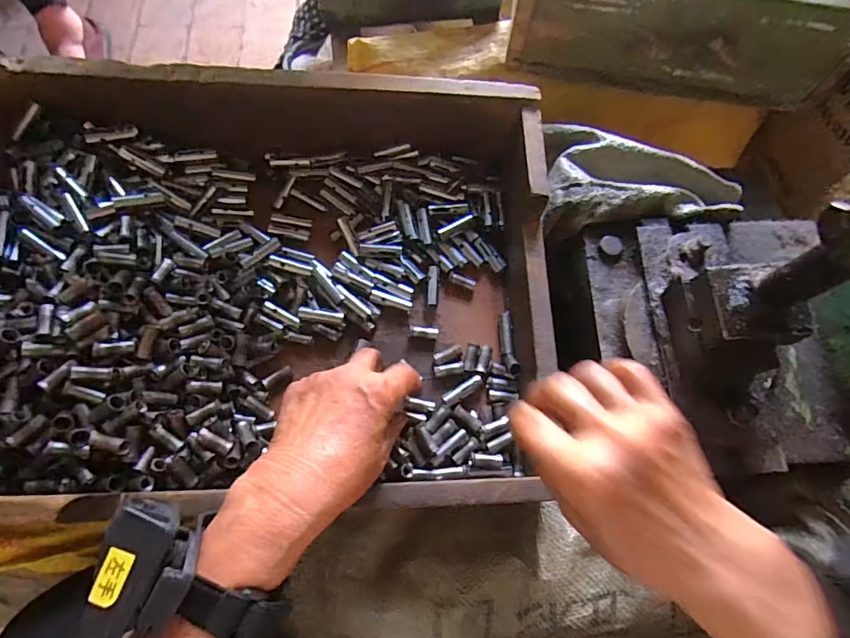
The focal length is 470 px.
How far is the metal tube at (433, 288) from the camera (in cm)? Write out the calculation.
Endpoints: (433, 265), (432, 307)
Actual size ≈ 3.7 cm
Apparent size = √((433 - 432)² + (307 - 265)²) = 42 px
Depth = focal length × actual size / apparent size = 470 × 3.7 / 42 = 41.4 cm
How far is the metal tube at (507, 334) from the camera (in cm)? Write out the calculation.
Endpoints: (505, 310), (507, 354)
Actual size ≈ 3.8 cm
Apparent size = √((507 - 505)² + (354 - 310)²) = 44 px
Depth = focal length × actual size / apparent size = 470 × 3.8 / 44 = 40.6 cm
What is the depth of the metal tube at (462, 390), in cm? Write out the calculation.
Endpoints: (443, 403), (482, 378)
Actual size ≈ 3.9 cm
Apparent size = √((482 - 443)² + (403 - 378)²) = 46 px
Depth = focal length × actual size / apparent size = 470 × 3.9 / 46 = 39.8 cm
